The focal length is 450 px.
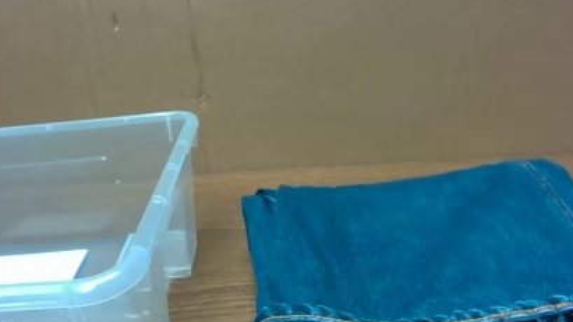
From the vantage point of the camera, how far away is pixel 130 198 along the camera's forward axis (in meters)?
0.46

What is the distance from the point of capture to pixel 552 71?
606 millimetres

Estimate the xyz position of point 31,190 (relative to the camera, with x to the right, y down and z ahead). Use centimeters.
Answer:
(-26.9, 3.0, 45.1)

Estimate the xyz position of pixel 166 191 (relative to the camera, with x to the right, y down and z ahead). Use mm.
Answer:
(-77, 20, 285)

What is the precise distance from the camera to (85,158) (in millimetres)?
444

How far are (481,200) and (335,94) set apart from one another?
265 mm

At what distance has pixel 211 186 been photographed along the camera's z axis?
61.0 cm

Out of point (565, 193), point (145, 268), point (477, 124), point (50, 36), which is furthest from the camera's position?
point (477, 124)

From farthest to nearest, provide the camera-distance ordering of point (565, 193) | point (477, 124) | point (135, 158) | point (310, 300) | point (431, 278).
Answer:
point (477, 124) → point (135, 158) → point (565, 193) → point (431, 278) → point (310, 300)

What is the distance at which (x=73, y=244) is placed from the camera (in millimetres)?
461

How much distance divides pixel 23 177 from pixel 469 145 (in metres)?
0.56

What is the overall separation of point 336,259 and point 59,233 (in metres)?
0.31

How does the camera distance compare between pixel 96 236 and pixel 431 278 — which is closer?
pixel 431 278

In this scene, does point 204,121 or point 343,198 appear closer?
point 343,198

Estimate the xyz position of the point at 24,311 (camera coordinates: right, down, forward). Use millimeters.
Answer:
(-120, 69, 193)

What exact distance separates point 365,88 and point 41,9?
430 mm

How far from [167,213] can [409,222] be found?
21.4 cm

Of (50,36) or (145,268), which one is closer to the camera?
(145,268)

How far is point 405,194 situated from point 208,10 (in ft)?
1.09

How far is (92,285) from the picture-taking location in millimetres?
195

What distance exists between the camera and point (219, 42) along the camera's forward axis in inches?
22.96

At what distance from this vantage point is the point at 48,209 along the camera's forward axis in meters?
0.46

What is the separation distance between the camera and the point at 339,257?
0.35m
